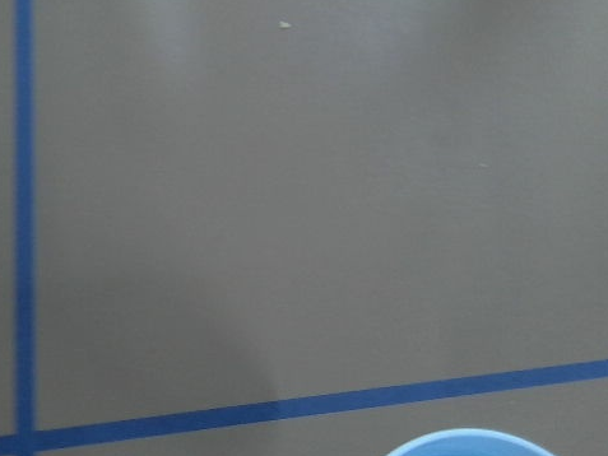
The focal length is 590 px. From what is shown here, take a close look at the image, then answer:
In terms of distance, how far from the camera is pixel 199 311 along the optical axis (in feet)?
1.055

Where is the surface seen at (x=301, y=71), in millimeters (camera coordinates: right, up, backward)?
(-2, 95, -368)

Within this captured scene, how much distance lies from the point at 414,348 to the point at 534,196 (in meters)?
0.123

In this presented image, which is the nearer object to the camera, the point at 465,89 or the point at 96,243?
the point at 96,243

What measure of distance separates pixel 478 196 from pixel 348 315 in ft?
0.363

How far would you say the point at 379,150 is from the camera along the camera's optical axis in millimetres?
363

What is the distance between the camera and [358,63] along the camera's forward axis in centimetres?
37.6

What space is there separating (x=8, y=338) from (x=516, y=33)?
0.360 metres

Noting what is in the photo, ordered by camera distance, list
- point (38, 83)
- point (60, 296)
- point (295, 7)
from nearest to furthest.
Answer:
point (60, 296), point (38, 83), point (295, 7)

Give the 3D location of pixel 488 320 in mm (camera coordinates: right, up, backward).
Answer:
(108, -54, -346)

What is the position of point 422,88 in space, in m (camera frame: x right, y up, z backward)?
(0.074, 0.087, -0.378)

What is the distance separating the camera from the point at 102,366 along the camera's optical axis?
30.7 cm

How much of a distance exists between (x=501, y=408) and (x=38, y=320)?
0.851 ft

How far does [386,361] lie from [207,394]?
10.1 cm

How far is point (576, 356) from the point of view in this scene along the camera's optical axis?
1.143ft

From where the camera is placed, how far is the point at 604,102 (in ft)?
1.299

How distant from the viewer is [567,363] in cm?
34.6

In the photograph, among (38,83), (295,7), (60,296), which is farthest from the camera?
(295,7)

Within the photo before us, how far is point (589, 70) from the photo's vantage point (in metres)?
0.400

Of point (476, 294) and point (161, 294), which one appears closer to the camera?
point (161, 294)

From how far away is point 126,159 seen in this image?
33.7 centimetres

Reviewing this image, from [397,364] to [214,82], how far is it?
0.647 ft

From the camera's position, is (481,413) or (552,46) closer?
(481,413)
